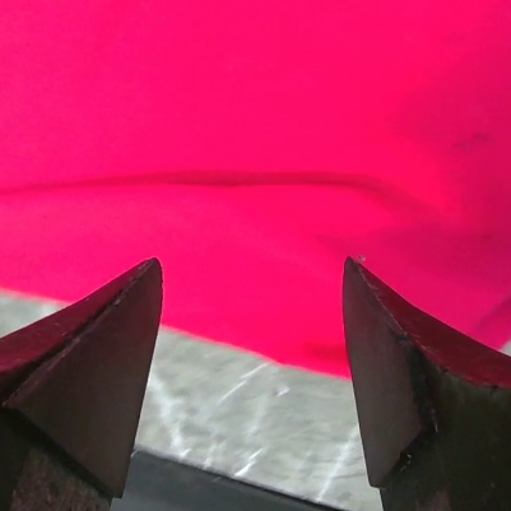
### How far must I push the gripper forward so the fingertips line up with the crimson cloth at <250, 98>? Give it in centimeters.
approx. 10.7 centimeters

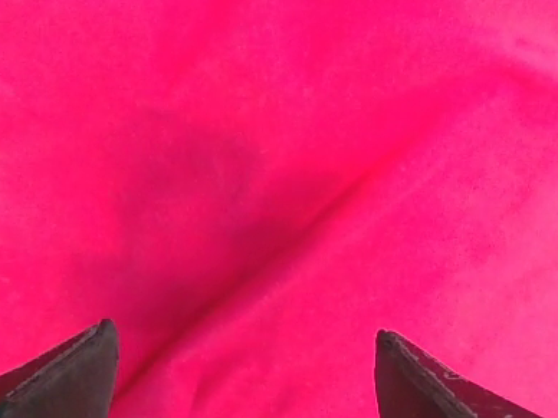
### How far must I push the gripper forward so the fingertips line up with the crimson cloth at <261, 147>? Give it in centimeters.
approx. 9.0 centimeters

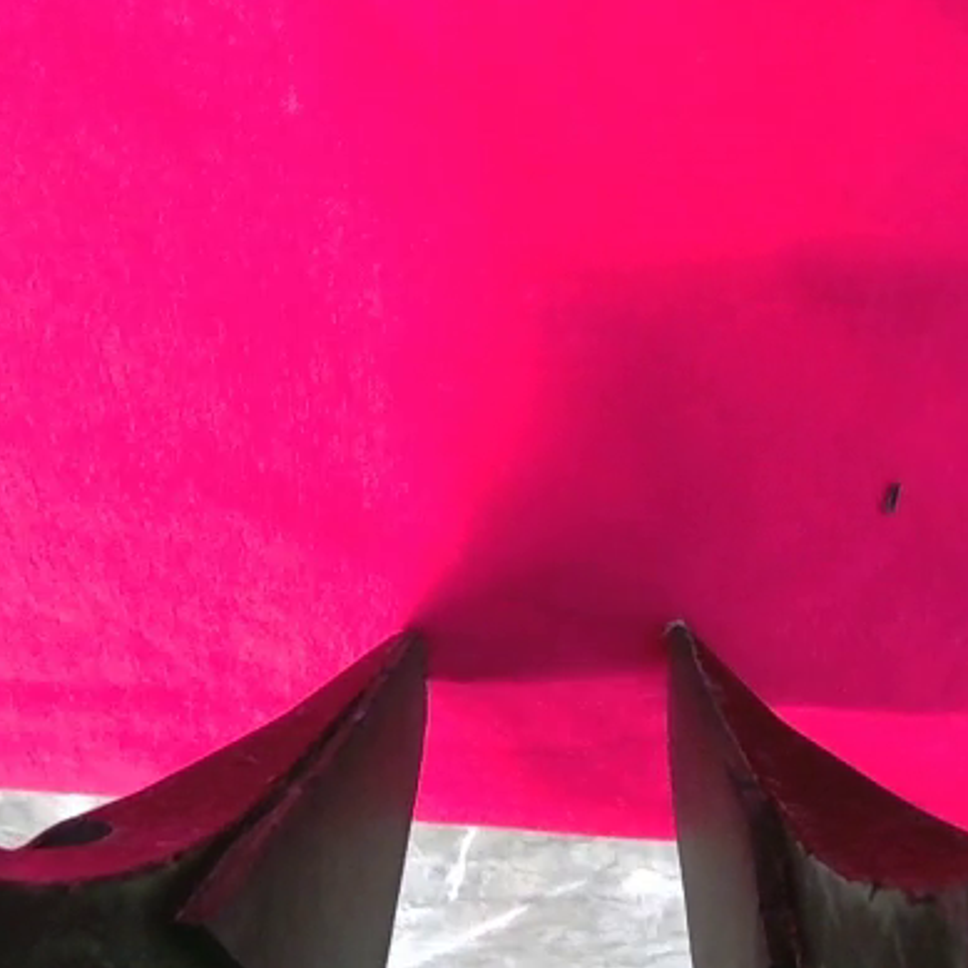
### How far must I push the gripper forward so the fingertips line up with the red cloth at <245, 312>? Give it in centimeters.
approx. 1.8 centimeters

